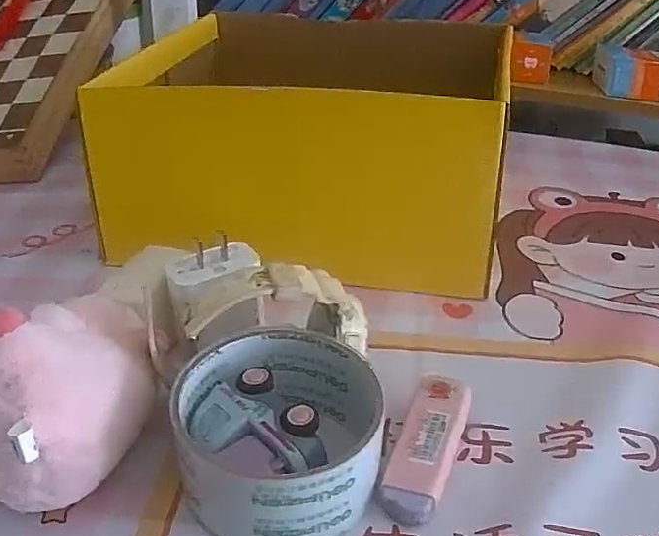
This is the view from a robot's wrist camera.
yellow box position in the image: (296, 178)
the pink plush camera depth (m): 0.252
